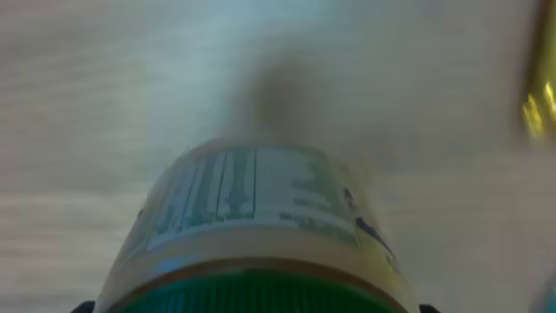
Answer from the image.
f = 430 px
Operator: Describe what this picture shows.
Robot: A blurry close-up shows a rounded container with a green end and a pale label with green print, above a greyish surface, with a shiny yellow-gold item partly in view at the right edge.
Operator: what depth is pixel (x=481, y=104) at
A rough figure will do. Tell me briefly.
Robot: About 10 in from the camera.
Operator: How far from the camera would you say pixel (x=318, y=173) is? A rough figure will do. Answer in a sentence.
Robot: It's 4 in away.
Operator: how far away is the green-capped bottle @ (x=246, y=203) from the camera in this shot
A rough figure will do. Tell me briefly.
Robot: Close to 3 in.
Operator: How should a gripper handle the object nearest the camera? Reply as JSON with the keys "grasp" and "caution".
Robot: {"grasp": "Close the jaws evenly on opposite sides of its rounded body", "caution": "Squeeze gently and keep it steady, since its contents and stiffness can't be seen"}
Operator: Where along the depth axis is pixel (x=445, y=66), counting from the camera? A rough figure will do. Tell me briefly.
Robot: Maybe 10 in.
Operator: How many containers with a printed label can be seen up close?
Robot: There is one labelled container up close.
